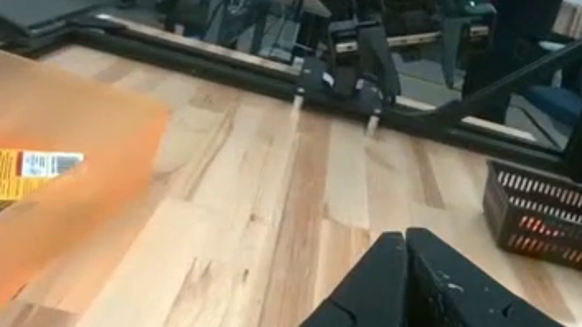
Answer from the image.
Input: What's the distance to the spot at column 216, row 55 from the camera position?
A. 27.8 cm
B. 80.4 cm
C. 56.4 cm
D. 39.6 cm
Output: B
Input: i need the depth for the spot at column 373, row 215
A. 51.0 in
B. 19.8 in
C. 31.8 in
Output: B
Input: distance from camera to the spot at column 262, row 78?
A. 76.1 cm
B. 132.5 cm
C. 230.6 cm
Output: A
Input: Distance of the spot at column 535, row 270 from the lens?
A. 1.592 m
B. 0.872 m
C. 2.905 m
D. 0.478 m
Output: D
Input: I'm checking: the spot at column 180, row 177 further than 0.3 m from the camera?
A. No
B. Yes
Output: B
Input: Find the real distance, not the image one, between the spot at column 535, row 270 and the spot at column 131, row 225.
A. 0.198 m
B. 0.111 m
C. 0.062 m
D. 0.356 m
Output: D
